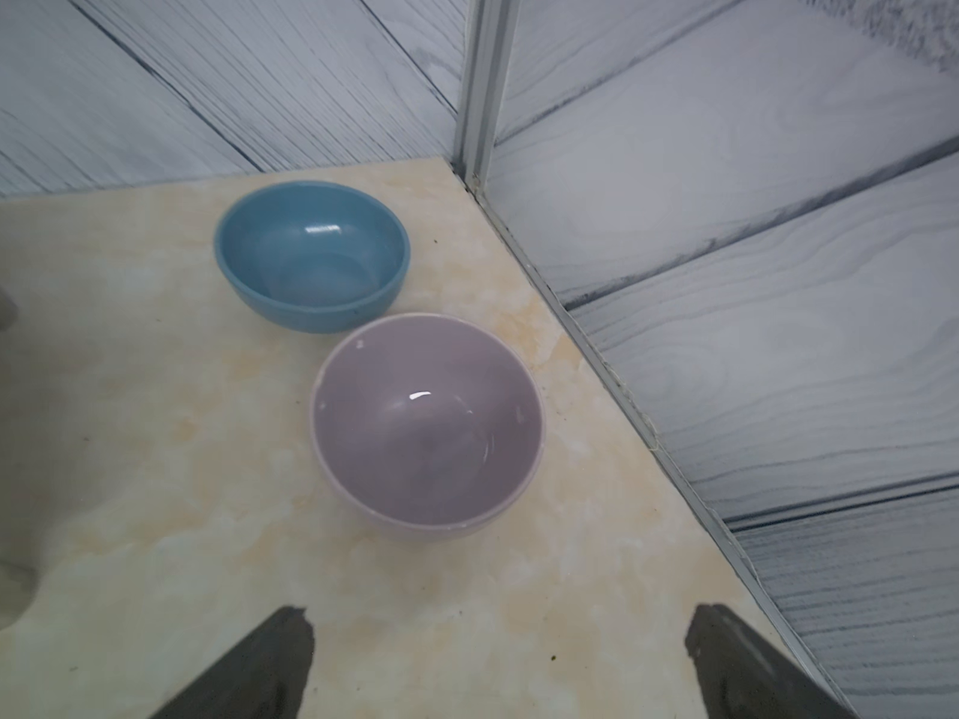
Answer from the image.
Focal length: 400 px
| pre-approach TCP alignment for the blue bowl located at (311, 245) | left by 141 mm, then up by 38 mm |
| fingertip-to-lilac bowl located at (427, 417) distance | 158 mm |
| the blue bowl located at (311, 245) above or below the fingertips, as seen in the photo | above |
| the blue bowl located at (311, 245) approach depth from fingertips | 239 mm |
